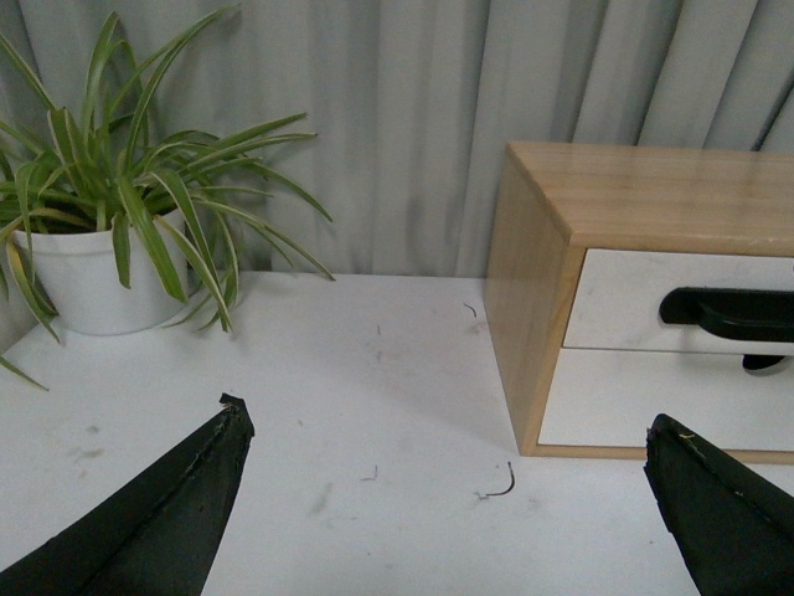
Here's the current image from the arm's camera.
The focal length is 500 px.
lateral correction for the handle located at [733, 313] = right
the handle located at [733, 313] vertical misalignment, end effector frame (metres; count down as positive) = 0.097
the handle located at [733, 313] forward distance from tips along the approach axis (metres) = 0.199
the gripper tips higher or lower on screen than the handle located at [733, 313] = lower
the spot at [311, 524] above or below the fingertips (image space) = below
